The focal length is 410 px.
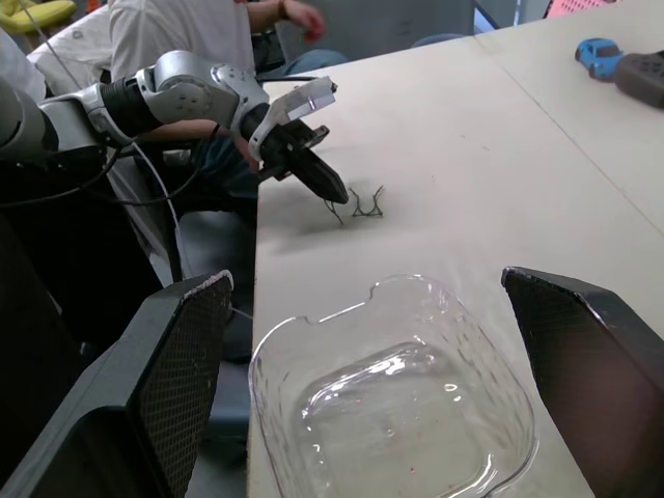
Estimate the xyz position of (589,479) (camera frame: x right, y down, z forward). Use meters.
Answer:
(0.045, 0.041, 0.071)

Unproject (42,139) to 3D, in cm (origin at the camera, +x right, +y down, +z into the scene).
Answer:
(-26.9, -10.1, 36.8)

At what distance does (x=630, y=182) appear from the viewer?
16.78 inches

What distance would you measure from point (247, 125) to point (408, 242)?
0.217 m

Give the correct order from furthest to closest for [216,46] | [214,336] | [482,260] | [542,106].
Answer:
[216,46], [542,106], [482,260], [214,336]

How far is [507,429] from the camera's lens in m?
0.285

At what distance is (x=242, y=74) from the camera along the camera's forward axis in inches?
17.63

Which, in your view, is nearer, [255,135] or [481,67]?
[255,135]

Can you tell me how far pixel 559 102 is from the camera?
1.800 ft

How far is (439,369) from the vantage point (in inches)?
12.86

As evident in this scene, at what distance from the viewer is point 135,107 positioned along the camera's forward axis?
0.418m

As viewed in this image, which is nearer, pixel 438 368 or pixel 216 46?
pixel 438 368

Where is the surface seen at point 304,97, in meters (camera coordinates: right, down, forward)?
(-0.030, -0.154, 0.407)

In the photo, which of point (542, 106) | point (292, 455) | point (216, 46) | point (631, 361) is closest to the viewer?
point (631, 361)

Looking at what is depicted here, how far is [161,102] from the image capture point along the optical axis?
41.6cm

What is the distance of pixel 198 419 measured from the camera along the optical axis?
7.4 cm

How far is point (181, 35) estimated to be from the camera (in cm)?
84.1

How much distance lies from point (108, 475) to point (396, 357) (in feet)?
0.990

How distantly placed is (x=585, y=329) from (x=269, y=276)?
1.243 ft

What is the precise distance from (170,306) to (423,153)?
0.494 m

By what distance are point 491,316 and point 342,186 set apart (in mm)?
216

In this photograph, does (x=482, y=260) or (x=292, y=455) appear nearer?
(x=292, y=455)
